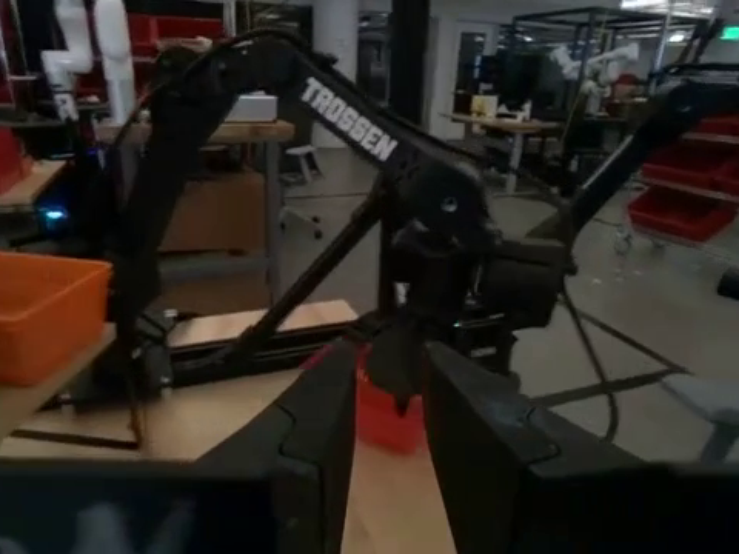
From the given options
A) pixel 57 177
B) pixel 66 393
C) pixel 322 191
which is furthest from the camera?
pixel 322 191

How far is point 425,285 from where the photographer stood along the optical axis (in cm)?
45.9

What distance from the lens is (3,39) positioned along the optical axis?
315.6cm

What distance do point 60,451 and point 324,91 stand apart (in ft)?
1.477

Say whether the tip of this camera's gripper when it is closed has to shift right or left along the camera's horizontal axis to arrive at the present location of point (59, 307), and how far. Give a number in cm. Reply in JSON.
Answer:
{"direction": "left", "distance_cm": 24.3}

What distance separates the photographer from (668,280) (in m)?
3.626

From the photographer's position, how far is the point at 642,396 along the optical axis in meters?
2.199

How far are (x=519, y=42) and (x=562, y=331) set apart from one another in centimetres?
419.0

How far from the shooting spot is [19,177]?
1942 mm

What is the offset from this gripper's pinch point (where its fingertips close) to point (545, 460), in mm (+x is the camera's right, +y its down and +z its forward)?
(15, 2, -49)

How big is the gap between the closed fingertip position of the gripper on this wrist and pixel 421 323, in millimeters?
362

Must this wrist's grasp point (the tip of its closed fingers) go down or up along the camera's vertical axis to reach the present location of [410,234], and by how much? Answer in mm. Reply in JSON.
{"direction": "up", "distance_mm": 59}

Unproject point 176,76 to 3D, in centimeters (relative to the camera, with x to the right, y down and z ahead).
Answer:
(-16.9, -17.5, 42.8)

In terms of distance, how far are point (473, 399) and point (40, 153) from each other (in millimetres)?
3077

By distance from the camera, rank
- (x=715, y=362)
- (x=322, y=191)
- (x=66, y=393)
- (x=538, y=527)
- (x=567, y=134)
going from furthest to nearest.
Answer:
1. (x=567, y=134)
2. (x=322, y=191)
3. (x=715, y=362)
4. (x=66, y=393)
5. (x=538, y=527)

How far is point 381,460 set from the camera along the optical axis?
20.66 inches

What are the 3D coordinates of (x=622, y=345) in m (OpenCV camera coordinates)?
(1.334, 0.361, 2.661)

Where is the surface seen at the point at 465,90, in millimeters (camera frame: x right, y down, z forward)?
(1136, -2217, 5952)

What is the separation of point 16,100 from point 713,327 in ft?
15.149

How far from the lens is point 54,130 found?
254.3 cm

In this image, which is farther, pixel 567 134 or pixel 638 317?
pixel 567 134

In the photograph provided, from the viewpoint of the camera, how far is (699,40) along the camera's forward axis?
449.0 centimetres

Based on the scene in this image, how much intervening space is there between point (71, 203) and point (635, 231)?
432.4 centimetres

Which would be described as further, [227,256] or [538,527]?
[227,256]

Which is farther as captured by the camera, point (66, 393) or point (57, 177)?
point (57, 177)

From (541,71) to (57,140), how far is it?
493.7 cm

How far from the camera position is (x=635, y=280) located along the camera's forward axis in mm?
3591
